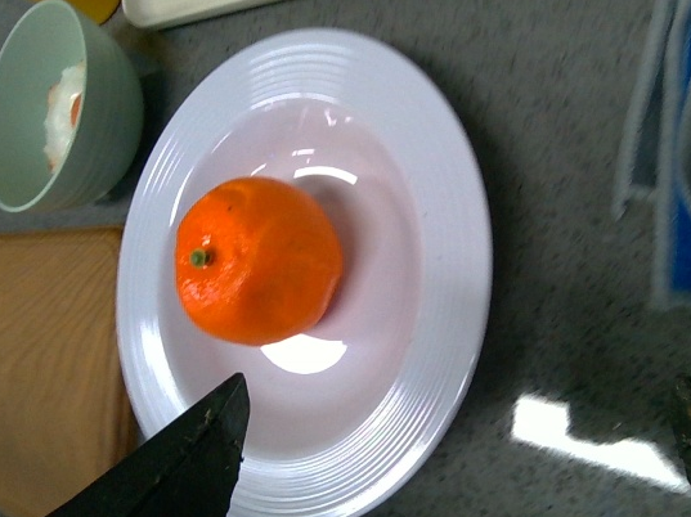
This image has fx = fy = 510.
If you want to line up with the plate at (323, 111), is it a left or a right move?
left
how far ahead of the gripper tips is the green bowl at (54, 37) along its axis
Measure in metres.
approx. 0.290 metres
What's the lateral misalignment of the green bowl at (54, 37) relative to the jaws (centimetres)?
left by 24.0 centimetres
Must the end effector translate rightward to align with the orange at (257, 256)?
nope
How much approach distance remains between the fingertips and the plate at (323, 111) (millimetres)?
approx. 171 millimetres
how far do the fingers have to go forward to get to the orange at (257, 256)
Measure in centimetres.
approx. 9.9 centimetres
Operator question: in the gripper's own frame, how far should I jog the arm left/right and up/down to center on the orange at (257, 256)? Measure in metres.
left by 0.066 metres; down by 0.024 metres
